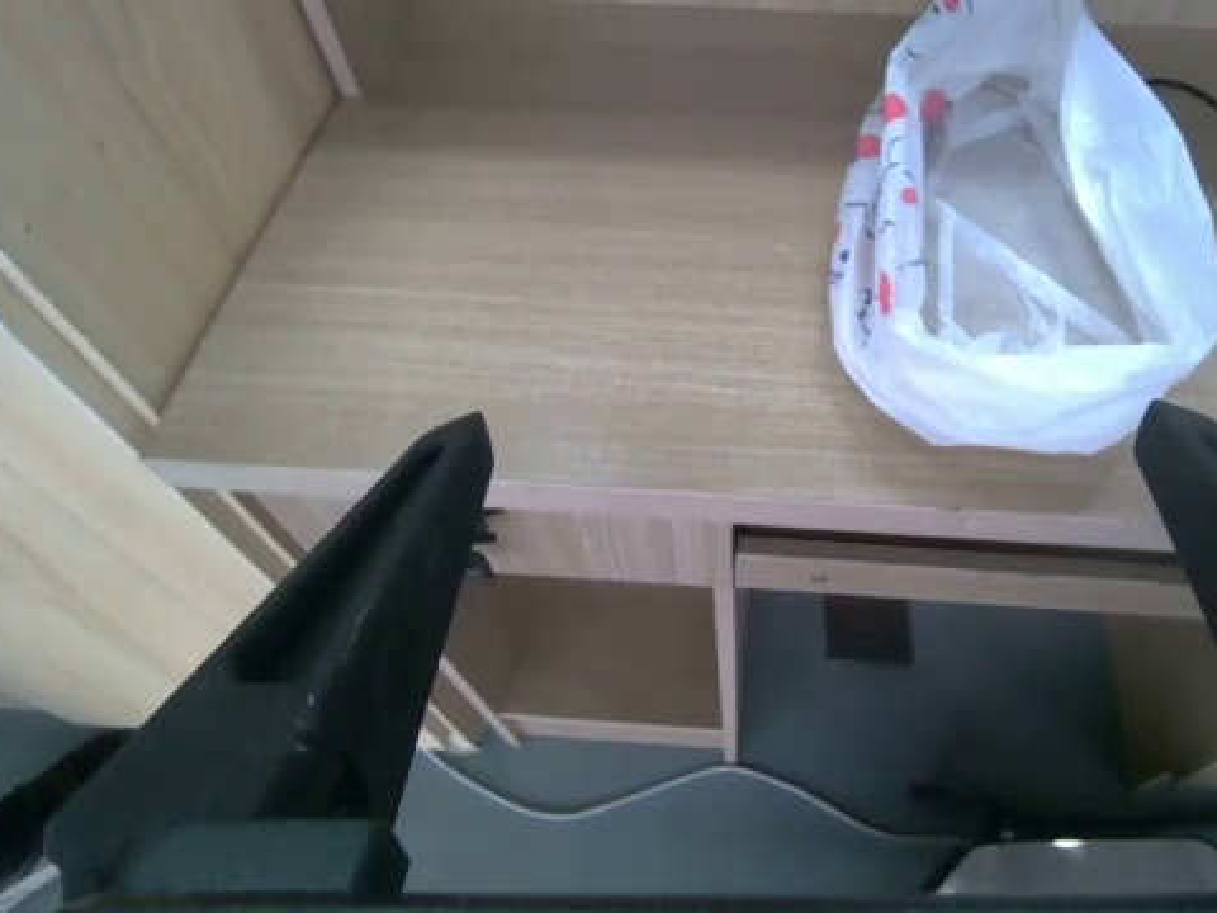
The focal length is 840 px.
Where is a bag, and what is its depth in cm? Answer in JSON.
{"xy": [1023, 270], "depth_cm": 49.9}
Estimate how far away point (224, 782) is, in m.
0.071
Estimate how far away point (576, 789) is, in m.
0.995
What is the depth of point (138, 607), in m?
0.648
